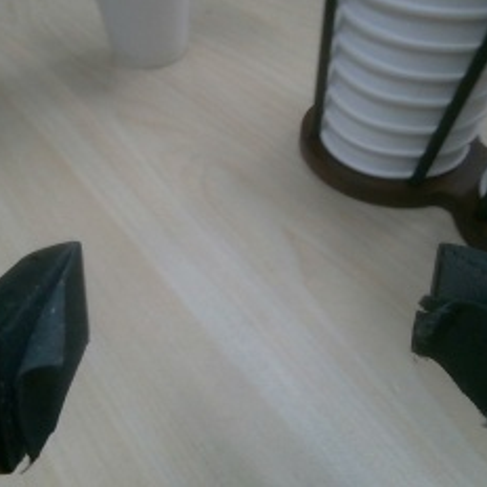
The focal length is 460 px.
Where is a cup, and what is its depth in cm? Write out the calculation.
Position in the image: (143, 9)
Edge pixels: (106, 26), (187, 26)
Apparent span = 187 − 106 = 81 px
True span ≈ 6.2 cm
Distance from the camera = focal length × true span / apparent span = 460 × 6.2 / 81 = 35.2 cm
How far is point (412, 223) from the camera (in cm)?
24.8
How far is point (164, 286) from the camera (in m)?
0.23
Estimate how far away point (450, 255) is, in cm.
9.2
